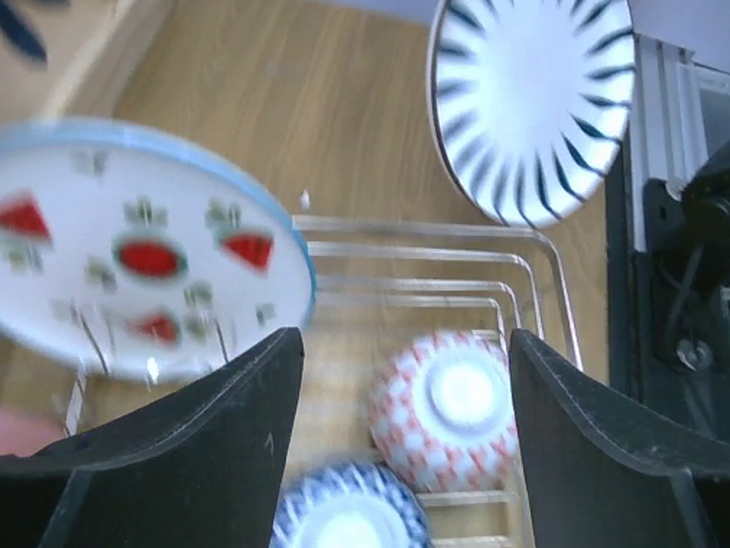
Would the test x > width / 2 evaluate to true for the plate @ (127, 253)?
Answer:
No
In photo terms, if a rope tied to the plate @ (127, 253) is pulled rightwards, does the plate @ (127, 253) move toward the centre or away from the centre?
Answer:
Toward the centre
